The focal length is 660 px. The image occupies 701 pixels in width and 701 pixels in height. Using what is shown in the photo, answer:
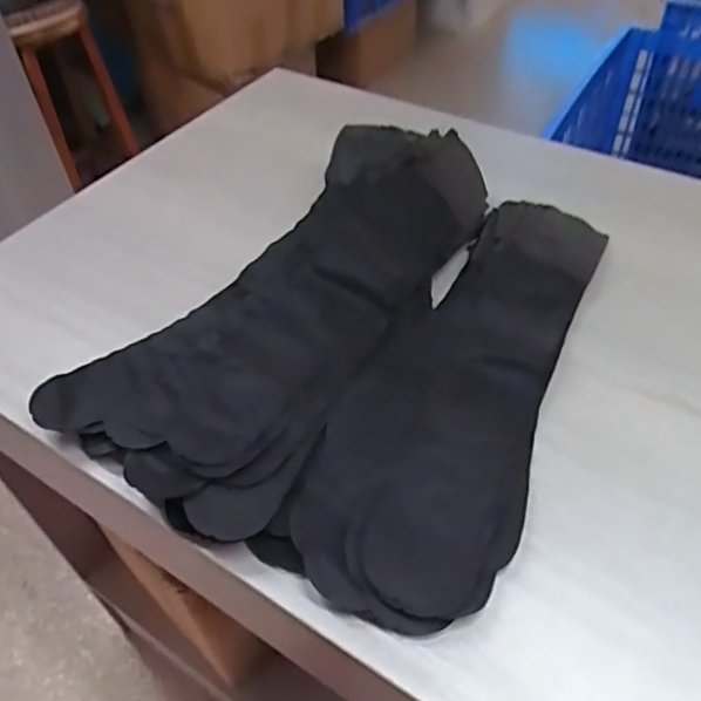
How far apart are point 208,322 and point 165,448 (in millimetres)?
123

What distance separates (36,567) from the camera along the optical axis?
117.6cm

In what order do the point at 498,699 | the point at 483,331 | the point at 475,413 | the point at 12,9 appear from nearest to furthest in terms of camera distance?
the point at 498,699
the point at 475,413
the point at 483,331
the point at 12,9

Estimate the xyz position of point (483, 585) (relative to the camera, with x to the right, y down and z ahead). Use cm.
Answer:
(8.2, 14.4, 40.2)

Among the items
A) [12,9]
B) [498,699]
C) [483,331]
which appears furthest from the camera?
[12,9]

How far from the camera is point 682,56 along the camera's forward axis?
1.673m

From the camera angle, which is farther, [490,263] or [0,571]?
[0,571]

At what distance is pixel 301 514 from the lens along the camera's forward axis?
423 mm

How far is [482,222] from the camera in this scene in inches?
25.19

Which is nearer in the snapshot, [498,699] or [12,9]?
[498,699]

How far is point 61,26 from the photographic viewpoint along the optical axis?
1419 millimetres

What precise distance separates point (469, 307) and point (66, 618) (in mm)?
963

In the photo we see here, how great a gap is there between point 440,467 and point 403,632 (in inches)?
4.26

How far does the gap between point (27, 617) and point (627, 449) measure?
1.085m

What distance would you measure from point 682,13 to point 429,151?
1.394 metres

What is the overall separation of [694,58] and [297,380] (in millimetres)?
1676

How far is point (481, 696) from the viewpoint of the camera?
0.374 meters

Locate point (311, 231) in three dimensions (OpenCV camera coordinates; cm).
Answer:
(-3.4, -10.4, 57.2)

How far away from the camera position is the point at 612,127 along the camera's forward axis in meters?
1.865

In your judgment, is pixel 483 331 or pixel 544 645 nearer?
pixel 544 645

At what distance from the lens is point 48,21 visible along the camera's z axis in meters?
1.387

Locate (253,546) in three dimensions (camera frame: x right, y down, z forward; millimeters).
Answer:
(-63, 129, 430)

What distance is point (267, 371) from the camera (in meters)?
0.491
